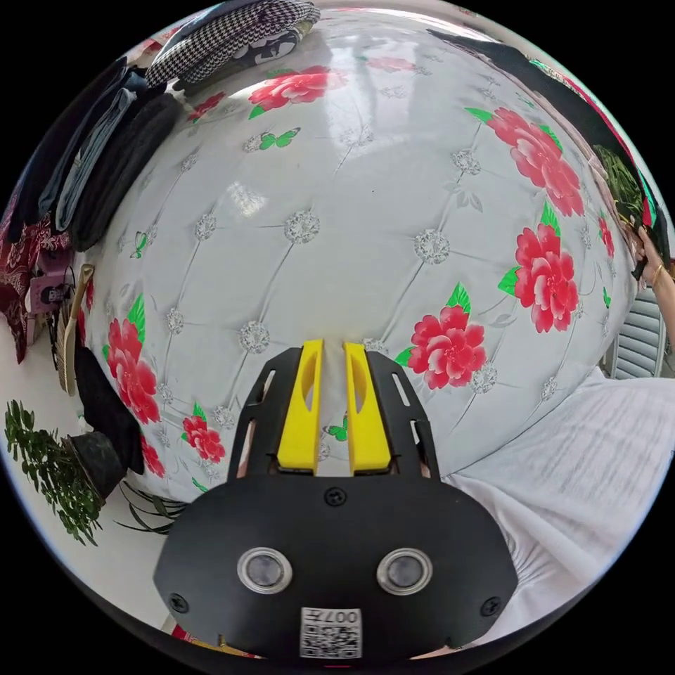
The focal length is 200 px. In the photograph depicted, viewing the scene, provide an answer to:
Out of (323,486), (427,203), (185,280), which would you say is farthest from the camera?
(185,280)

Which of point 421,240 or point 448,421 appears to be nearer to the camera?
point 421,240

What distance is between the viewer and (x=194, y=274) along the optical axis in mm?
180

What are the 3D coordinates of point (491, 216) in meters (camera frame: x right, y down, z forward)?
(0.156, -0.130, 0.140)

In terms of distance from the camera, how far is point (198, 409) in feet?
0.696

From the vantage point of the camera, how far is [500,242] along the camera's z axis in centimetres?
14.4

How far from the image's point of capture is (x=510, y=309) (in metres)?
0.156

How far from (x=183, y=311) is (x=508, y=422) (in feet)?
1.352

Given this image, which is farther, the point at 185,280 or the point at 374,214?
the point at 185,280

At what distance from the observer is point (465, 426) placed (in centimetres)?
18.2

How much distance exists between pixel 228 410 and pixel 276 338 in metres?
0.115

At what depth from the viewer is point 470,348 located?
167mm

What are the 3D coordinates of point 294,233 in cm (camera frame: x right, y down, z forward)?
(-4.2, -10.2, 16.5)

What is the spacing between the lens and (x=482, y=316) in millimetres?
161

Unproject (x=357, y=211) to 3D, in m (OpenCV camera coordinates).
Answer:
(0.016, -0.120, 0.156)

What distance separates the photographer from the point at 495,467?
0.187 metres

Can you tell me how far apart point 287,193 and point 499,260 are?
0.221m

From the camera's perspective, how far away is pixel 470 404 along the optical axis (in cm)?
17.7

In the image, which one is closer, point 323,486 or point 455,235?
point 323,486

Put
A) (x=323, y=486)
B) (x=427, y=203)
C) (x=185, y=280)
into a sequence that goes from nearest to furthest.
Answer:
(x=323, y=486) < (x=427, y=203) < (x=185, y=280)

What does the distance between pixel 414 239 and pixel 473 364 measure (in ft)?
0.436

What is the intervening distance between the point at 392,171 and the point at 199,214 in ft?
0.716

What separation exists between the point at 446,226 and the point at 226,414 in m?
0.313
